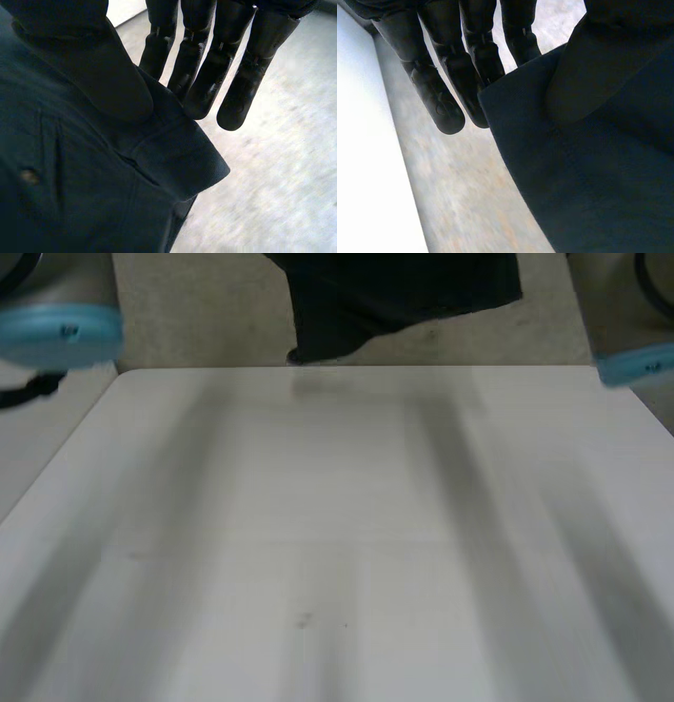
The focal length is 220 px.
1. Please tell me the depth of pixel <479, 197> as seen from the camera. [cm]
I'd say 61.0 cm.
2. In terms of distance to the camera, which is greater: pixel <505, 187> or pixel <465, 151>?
My answer is pixel <465, 151>.
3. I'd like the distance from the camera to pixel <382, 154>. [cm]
About 66.8 cm.
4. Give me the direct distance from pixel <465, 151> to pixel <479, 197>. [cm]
They're about 15.2 cm apart.
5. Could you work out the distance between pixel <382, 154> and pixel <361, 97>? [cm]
Around 22.6 cm.
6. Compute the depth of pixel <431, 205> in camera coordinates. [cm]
Depth: 64.9 cm.
